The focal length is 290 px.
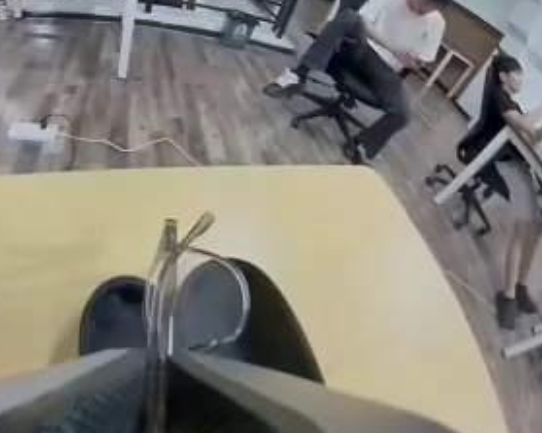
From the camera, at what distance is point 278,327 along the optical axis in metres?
0.201

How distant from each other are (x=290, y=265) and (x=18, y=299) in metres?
0.242

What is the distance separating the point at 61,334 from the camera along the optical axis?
158 millimetres

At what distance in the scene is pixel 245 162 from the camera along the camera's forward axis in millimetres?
1569

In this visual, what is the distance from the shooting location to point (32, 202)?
0.194 meters

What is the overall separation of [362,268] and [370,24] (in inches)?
70.05

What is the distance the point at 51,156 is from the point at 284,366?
4.320 feet

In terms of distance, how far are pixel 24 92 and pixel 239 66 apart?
163.4 centimetres

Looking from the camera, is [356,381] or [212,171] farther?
[212,171]

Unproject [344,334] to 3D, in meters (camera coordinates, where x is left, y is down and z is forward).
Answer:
(-0.073, 0.110, 0.280)

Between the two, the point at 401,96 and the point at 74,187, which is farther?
the point at 401,96

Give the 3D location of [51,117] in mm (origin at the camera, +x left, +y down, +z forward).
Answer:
(1063, -515, 1131)

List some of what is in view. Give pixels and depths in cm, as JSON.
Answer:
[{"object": "open case", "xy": [284, 317], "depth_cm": 20.0}]

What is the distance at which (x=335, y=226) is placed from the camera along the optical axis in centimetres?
36.3

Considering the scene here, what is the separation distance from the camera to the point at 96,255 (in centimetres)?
20.3

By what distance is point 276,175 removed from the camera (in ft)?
1.202

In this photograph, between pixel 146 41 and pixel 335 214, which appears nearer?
pixel 335 214

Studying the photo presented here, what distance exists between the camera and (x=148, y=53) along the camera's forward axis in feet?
6.013
